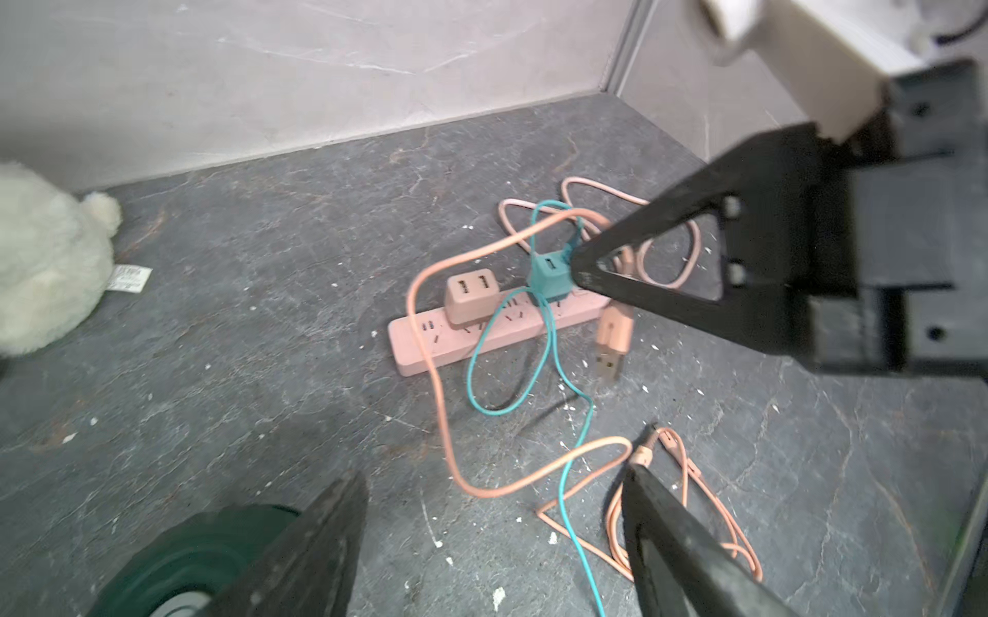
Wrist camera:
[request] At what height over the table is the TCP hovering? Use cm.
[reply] 19.3 cm
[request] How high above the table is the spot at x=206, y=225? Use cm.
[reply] 0.0 cm
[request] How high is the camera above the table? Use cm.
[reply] 29.8 cm
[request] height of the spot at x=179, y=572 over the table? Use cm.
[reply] 11.4 cm
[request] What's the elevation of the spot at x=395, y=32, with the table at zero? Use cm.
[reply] 10.6 cm
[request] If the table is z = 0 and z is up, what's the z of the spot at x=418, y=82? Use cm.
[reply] 4.3 cm
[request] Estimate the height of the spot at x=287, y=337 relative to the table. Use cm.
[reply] 0.0 cm
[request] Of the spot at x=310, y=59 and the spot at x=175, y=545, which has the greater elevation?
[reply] the spot at x=175, y=545
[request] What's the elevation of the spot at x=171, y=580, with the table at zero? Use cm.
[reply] 11.4 cm
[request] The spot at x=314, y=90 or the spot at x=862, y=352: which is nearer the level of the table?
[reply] the spot at x=314, y=90
